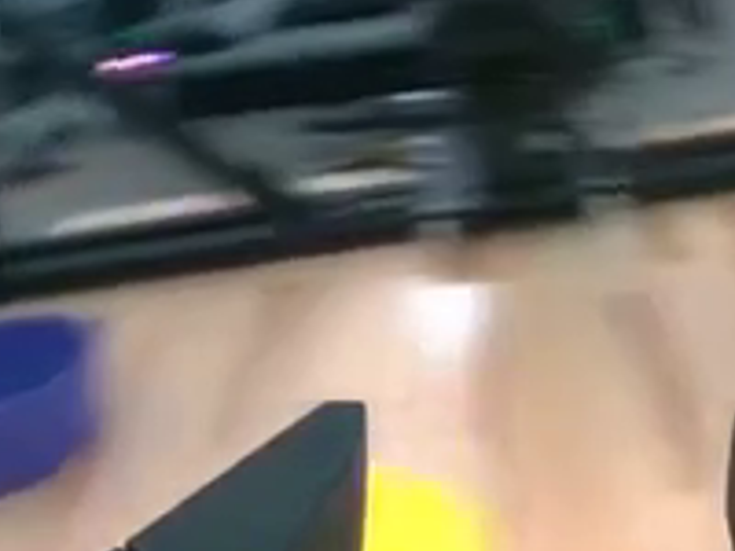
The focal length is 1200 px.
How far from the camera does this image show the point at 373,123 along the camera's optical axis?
3.769 ft

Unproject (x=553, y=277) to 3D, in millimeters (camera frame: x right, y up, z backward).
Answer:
(105, -1, -665)

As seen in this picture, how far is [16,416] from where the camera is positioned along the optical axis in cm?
53.7

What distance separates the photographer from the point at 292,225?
0.770 meters

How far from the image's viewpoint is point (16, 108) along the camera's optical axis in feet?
2.604

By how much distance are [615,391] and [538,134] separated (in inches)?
10.39

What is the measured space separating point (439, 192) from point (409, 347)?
17.2cm

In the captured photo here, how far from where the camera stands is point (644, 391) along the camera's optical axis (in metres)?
0.525

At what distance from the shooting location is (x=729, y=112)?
0.846 metres

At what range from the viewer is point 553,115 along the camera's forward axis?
749 millimetres

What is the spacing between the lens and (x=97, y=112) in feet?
2.493

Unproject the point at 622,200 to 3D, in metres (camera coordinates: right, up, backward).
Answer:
(0.164, 0.048, -0.751)

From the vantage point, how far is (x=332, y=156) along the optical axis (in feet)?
3.092

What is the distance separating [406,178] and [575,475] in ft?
1.238

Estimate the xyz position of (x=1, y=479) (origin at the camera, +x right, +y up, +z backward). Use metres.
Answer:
(-0.160, -0.090, -0.545)
